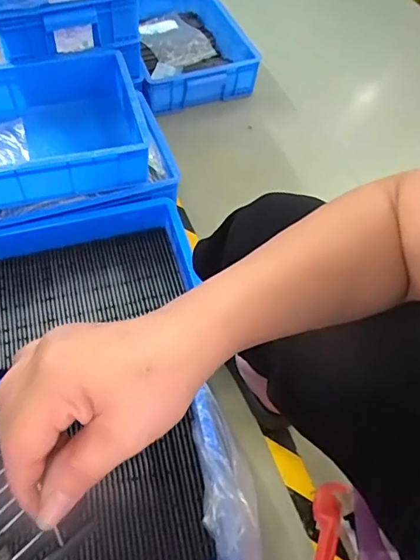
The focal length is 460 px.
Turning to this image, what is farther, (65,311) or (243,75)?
(243,75)

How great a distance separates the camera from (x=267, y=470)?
766 millimetres

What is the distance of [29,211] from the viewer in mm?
875

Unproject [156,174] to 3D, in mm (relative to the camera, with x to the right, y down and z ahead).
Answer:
(-117, -231, 980)

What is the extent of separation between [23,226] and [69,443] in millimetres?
731

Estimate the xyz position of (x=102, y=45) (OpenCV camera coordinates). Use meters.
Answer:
(-0.247, -0.539, 1.010)

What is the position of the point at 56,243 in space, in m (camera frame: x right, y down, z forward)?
(-0.308, -0.073, 0.894)

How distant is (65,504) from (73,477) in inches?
0.55

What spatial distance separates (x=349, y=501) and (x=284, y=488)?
0.21 m

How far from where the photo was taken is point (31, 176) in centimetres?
81.7

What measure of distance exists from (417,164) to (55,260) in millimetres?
1204

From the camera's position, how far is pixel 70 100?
3.365 feet

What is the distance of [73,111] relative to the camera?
3.396 ft

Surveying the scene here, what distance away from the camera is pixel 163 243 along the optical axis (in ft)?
3.10

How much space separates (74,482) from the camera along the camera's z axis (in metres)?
0.23

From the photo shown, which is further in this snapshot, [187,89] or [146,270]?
[187,89]

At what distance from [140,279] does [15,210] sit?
0.939 ft

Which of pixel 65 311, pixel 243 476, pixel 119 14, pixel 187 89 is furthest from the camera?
pixel 187 89

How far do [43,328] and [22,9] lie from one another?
0.64 meters

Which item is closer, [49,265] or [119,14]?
[49,265]

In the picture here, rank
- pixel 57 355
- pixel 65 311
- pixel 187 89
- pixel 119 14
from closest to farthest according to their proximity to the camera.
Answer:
pixel 57 355
pixel 65 311
pixel 119 14
pixel 187 89

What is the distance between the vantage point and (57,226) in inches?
34.36

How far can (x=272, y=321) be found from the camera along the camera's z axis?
0.931ft
